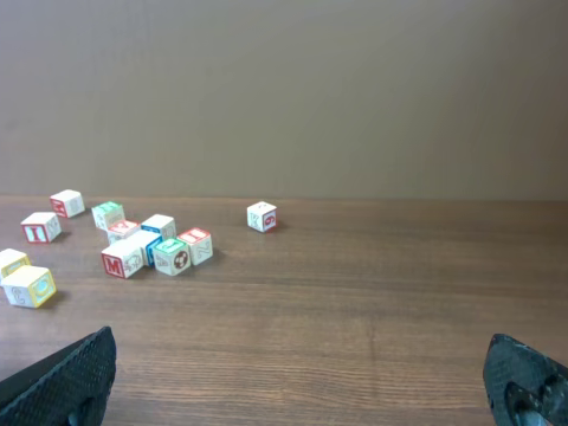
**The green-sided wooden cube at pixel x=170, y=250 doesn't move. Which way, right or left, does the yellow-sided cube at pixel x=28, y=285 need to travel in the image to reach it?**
right

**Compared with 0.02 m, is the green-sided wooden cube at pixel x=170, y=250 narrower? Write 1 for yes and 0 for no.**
0

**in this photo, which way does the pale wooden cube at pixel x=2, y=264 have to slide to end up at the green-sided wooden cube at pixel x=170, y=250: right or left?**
right

